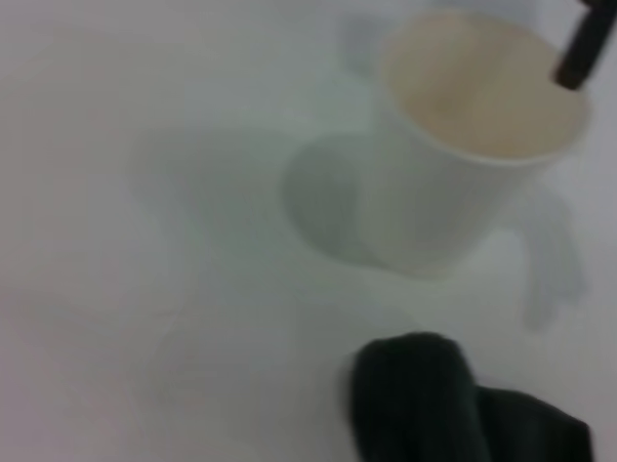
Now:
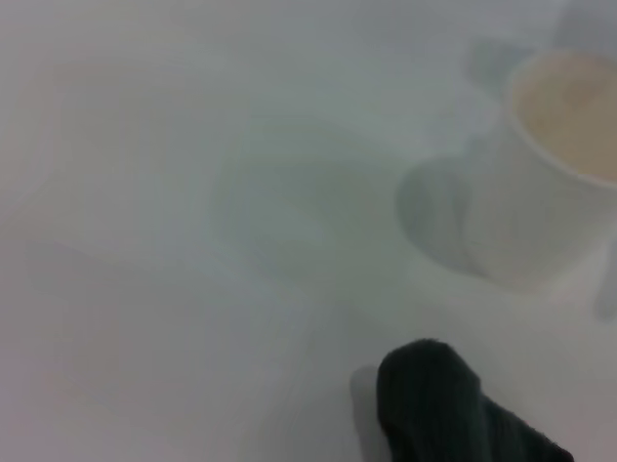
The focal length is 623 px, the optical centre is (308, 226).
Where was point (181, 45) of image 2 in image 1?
[18, 30]
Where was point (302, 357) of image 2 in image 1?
[180, 383]
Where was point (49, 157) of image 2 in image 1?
out of view
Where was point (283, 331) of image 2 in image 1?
[156, 356]
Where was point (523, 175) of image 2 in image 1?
[400, 154]
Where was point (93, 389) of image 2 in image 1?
out of view
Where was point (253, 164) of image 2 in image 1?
[112, 162]
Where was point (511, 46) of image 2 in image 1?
[395, 4]
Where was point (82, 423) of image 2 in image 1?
out of view
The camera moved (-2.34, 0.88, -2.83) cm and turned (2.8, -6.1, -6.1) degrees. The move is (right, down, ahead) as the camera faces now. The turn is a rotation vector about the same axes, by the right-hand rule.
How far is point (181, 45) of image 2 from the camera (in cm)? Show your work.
Match in image 1: (18, 30)
Lens distortion: small
Without the rotation = (18, 30) rotated by (-2.8, 6.1, 6.1) degrees = (118, 46)
Parallax in x = 118 − 181 = -63 px
Pixels from centre = 118 − 308 = -190 px
Depth = (focal length × move right − pixels from centre × move ahead) ÷ parallax = (623 × (-2.34) − (-190) × (-2.83)) ÷ (-63) = (-1457.82 − 537.7) ÷ (-63) = -1995.52 ÷ (-63) = 31.7 cm
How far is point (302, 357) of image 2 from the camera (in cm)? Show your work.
Match in image 1: (180, 383)
Lens distortion: small
Without the rotation = (180, 383) rotated by (-2.8, 6.1, 6.1) degrees = (229, 402)
Parallax in x = 229 − 302 = -73 px
Pixels from centre = 229 − 308 = -79 px
Depth = (focal length × move right − pixels from centre × move ahead) ÷ parallax = (623 × (-2.34) − (-79) × (-2.83)) ÷ (-73) = (-1457.82 − 223.57) ÷ (-73) = -1681.39 ÷ (-73) = 23.0 cm
